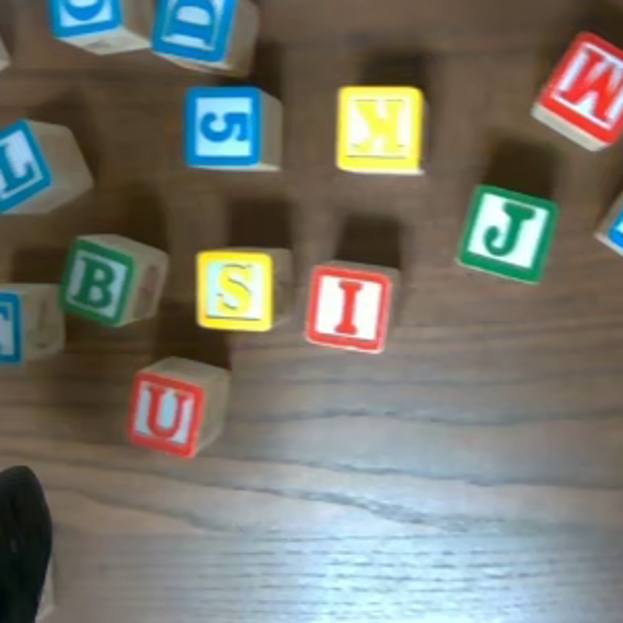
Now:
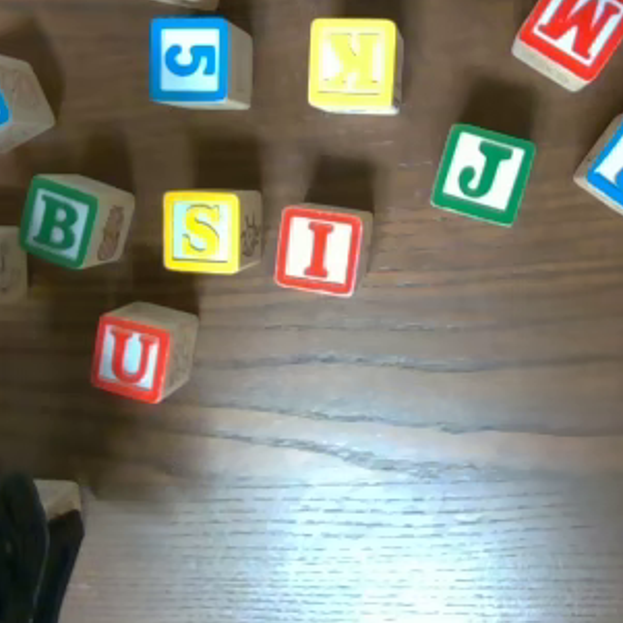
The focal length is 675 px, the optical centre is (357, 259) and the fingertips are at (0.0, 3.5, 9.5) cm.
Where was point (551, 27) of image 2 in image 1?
[570, 93]
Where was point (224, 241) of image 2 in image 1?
[257, 299]
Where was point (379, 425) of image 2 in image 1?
[408, 478]
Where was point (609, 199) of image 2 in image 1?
out of view
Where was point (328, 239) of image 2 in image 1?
[357, 297]
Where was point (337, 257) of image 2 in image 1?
[366, 314]
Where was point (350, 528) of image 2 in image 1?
[380, 582]
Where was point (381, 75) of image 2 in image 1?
[408, 140]
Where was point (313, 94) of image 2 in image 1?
[342, 157]
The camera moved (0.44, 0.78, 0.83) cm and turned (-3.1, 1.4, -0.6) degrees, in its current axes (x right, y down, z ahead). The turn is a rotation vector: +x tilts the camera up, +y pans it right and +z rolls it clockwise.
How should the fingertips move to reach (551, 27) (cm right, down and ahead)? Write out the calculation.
Match in image 1: (570, 93)
Lens distortion: small
Without the rotation = (570, 93) rotated by (3.1, -1.4, 0.6) degrees = (557, 57)
Shift in y = 57 - 27 = 30 px
Pixels from centre = 57 - 259 = -202 px
Depth = (focal length · move down - pixels from centre · move ahead) / shift = (675 · 0.78 - (-202) · 0.83) / 30 = (526.5 - (-167.66)) / 30 = 694.16 / 30 = 23.1 cm
Right of the camera = (x - centre x) · depth / focal length = (551 - 357) · 23.1 / 675 = 6.6 cm
Down from the camera = (y - centre y) · depth / focal length = (27 - 259) · 23.1 / 675 = -7.9 cm
Offset = (right, down, depth) - fingertips = (6.6, -7.9, 23.1) - (0.0, 3.5, 9.5) = (6.6, -11.4, 13.6) cm
Would the fingertips close on that exact spot? no
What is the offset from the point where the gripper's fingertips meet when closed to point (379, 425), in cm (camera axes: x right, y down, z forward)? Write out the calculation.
Match in image 1: (408, 478)
Lens distortion: small
Without the rotation = (408, 478) rotated by (3.1, -1.4, 0.6) degrees = (389, 438)
Shift in y = 438 - 425 = 13 px
Pixels from centre = 438 - 259 = 179 px
Depth = (focal length · move down - pixels from centre · move ahead) / shift = (675 · 0.78 - 179 · 0.83) / 13 = (526.5 - 148.57) / 13 = 377.93 / 13 = 29.1 cm
Right of the camera = (x - centre x) · depth / focal length = (379 - 357) · 29.1 / 675 = 0.9 cm
Down from the camera = (y - centre y) · depth / focal length = (425 - 259) · 29.1 / 675 = 7.2 cm
Offset = (right, down, depth) - fingertips = (0.9, 7.2, 29.1) - (0.0, 3.5, 9.5) = (0.9, 3.7, 19.6) cm
Would the fingertips close on that exact spot? no
